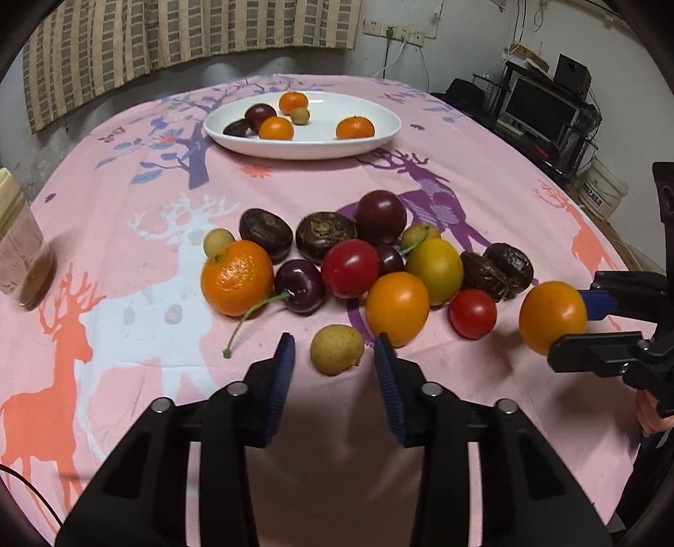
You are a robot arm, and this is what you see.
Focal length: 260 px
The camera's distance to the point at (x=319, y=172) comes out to 23.7 centimeters.
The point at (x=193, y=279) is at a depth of 15.2 centimeters.
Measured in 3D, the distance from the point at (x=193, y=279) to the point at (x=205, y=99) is 47.0 centimeters.
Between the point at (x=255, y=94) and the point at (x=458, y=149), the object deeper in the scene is the point at (x=255, y=94).
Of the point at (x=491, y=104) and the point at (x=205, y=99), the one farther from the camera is the point at (x=491, y=104).
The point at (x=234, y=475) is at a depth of 4.3 centimeters.
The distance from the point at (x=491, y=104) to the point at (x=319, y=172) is 149.7 centimeters.
